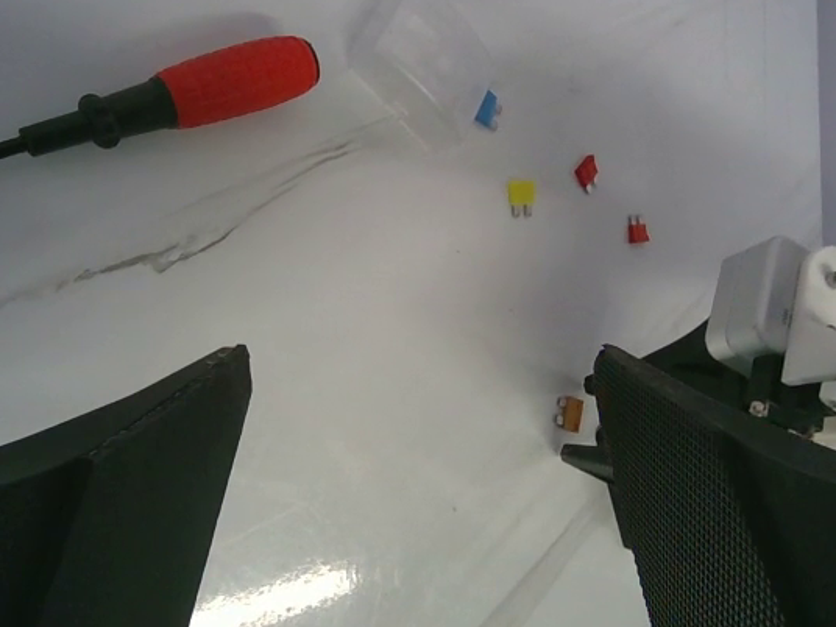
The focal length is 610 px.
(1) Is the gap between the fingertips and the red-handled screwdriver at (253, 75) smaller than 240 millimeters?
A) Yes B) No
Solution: A
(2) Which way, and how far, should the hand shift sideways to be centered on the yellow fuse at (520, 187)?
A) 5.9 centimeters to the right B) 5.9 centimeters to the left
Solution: A
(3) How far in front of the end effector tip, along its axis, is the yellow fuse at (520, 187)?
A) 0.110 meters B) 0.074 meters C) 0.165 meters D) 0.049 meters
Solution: C
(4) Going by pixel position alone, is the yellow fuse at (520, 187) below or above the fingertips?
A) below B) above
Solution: B
